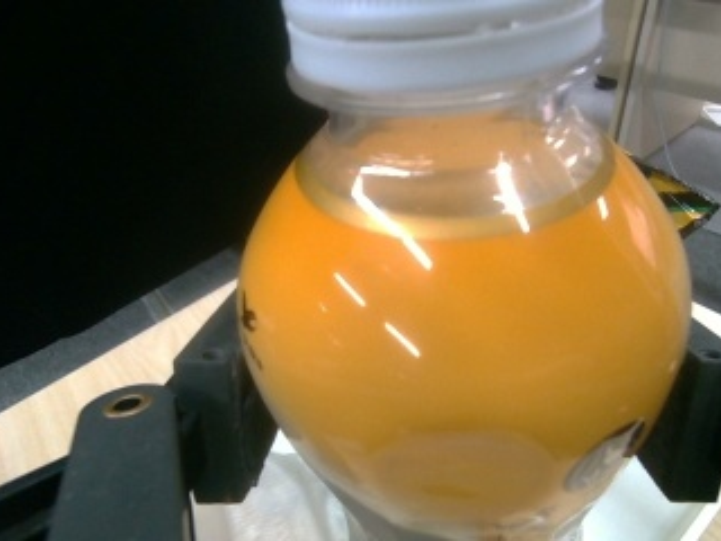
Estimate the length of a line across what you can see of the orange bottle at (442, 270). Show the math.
True size: about 6.4 cm
Edges: (242, 270), (688, 270)
Apparent size = 688 - 242 = 446 px
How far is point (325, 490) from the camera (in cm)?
31.6
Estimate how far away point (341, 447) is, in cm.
6.5
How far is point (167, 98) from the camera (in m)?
1.000
